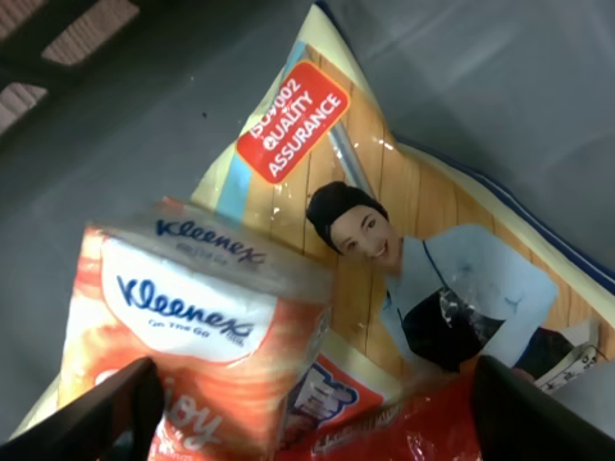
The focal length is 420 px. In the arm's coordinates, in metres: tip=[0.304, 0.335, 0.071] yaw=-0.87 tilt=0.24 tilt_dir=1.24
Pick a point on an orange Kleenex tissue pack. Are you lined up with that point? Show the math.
Orange Kleenex tissue pack: pixel (195, 319)
Going straight down, the gripper lands at: (313, 378)
Offset right in the picture: about -0.023 m
Offset up in the picture: about 0.018 m
Picture right, in the arm's axes = (cos(yaw), sin(yaw)) = (cos(-0.87), sin(-0.87)) = (0.645, -0.764)
Picture up, in the arm's axes = (-sin(yaw), cos(yaw)) = (0.764, 0.645)
Move = offset right * picture right + offset up * picture up = -0.023 * (0.645, -0.764) + 0.018 * (0.764, 0.645) = (-0.001, 0.029) m
Target = tip + move = (0.304, 0.335) + (-0.001, 0.029) = (0.303, 0.364) m
Length of the move = sqrt((-0.001)^2 + 0.029^2) = 0.029 m
Lined up (within 0.02 m)? 0.029 >= 0.02, so no
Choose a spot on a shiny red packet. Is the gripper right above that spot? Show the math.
Shiny red packet: pixel (405, 429)
Going straight down, the gripper lands at: (313, 378)
Offset right in the picture: about 0.023 m
Offset up in the picture: about -0.019 m
Picture right, in the arm's axes = (cos(yaw), sin(yaw)) = (cos(-0.87), sin(-0.87)) = (0.645, -0.764)
Picture up, in the arm's axes = (-sin(yaw), cos(yaw)) = (0.764, 0.645)
Move = offset right * picture right + offset up * picture up = 0.023 * (0.645, -0.764) + (-0.019) * (0.764, 0.645) = (0.000, -0.030) m
Target = tip + move = (0.304, 0.335) + (0.000, -0.030) = (0.304, 0.305) m
Length of the move = sqrt(0.000^2 + (-0.030)^2) = 0.030 m
Lined up (within 0.02 m)? 0.030 >= 0.02, so no
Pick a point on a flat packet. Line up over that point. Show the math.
Flat packet: pixel (445, 256)
Going straight down, the gripper lands at: (313, 378)
Offset right in the picture: about 0.030 m
Offset up in the picture: about 0.025 m
Picture right, in the arm's axes = (cos(yaw), sin(yaw)) = (cos(-0.87), sin(-0.87)) = (0.645, -0.764)
Picture up, in the arm's axes = (-sin(yaw), cos(yaw)) = (0.764, 0.645)
Move = offset right * picture right + offset up * picture up = 0.030 * (0.645, -0.764) + 0.025 * (0.764, 0.645) = (0.038, -0.007) m
Target = tip + move = (0.304, 0.335) + (0.038, -0.007) = (0.342, 0.328) m
Length of the move = sqrt(0.038^2 + (-0.007)^2) = 0.039 m
Lined up before the move (within 0.02 m)? 0.039 >= 0.02, so no
